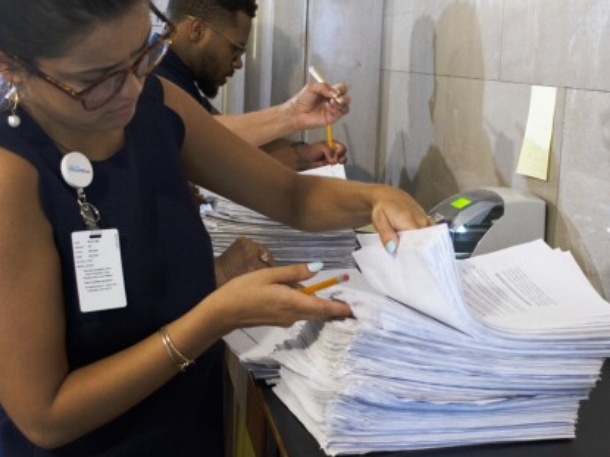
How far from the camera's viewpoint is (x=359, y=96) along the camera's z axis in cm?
301

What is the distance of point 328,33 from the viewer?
2969 mm

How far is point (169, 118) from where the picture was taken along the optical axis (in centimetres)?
139

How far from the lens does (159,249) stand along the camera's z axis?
49.8 inches

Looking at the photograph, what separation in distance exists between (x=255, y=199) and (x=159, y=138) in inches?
11.3

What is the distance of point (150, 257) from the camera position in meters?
1.25

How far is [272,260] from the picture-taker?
5.26 ft

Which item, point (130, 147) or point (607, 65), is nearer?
point (130, 147)

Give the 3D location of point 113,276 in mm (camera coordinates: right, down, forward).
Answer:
(-223, 57, 1192)

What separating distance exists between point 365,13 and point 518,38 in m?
1.07

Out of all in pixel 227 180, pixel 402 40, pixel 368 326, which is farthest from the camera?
pixel 402 40

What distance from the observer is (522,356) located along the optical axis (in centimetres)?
121

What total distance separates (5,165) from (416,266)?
0.49m

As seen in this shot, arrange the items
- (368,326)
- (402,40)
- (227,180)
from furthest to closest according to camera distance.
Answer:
(402,40) → (227,180) → (368,326)

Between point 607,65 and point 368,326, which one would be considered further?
point 607,65

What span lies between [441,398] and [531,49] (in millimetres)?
930

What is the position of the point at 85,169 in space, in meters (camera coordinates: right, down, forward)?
(-0.25, -0.07, 1.19)

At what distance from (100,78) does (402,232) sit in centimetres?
44

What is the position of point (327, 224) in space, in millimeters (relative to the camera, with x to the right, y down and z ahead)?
(36, -7, 1620)

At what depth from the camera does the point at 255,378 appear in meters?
1.46

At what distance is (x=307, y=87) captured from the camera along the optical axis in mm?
2339

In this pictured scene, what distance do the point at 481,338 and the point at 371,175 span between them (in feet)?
6.23
